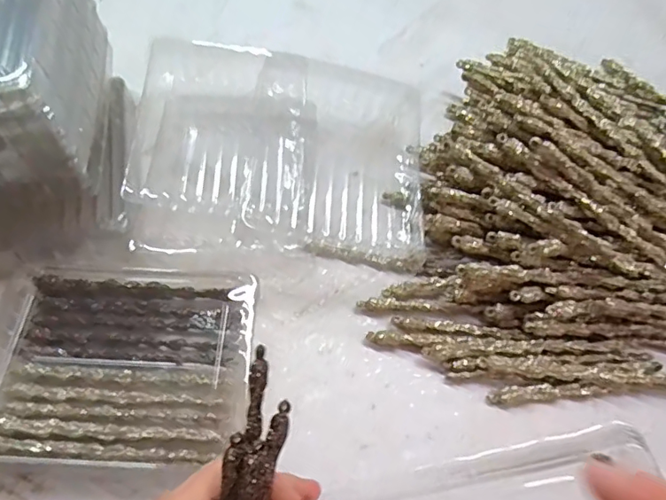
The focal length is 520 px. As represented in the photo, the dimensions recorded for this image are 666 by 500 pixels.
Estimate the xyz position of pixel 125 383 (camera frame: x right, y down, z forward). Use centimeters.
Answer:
(-14.1, 9.0, 34.5)

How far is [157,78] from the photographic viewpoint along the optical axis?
0.447 metres

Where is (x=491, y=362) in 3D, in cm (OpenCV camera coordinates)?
(11.0, 7.8, 36.8)

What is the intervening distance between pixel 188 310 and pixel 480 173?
237 mm

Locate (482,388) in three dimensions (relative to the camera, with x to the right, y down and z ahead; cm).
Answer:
(10.5, 9.8, 37.5)

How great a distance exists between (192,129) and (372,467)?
32.2 cm

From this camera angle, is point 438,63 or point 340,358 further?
point 438,63

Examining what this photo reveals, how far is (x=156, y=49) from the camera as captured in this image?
443 millimetres

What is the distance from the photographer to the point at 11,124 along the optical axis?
1.083 feet

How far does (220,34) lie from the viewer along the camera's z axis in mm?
547

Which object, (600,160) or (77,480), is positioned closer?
(77,480)

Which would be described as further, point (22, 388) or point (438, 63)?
point (438, 63)

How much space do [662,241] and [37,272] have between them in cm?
44.1

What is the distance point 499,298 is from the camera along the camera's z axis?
394mm

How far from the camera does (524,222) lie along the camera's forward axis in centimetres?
37.6

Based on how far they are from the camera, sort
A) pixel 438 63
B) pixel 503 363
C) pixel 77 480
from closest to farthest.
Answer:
pixel 77 480
pixel 503 363
pixel 438 63

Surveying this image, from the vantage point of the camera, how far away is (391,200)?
0.451 meters

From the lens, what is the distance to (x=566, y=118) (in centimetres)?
40.7

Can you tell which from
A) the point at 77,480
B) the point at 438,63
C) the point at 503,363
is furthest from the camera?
the point at 438,63

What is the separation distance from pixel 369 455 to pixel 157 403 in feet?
0.477

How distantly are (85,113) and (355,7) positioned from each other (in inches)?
13.70

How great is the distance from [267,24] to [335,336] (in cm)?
36.8

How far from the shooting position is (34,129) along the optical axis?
0.337 meters
